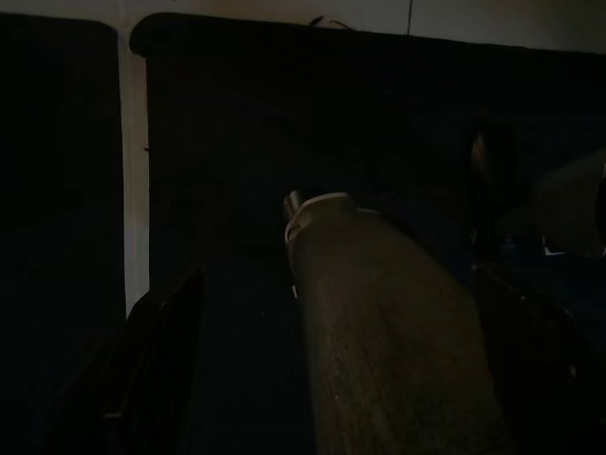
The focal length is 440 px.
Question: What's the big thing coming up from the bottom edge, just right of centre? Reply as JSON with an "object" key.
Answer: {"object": "grey-brown, roughly cylindrical body with a small metal tip at its far end"}

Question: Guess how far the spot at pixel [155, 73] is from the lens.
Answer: around 55.1 cm

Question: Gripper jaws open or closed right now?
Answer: Open

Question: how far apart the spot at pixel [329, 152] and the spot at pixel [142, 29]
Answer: around 27.4 cm

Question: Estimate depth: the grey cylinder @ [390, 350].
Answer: around 10.8 cm

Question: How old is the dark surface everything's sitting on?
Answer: Can't tell from the photo

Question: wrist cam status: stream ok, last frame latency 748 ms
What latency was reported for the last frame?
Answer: 748 ms

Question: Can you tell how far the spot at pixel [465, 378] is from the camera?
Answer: around 9.8 cm

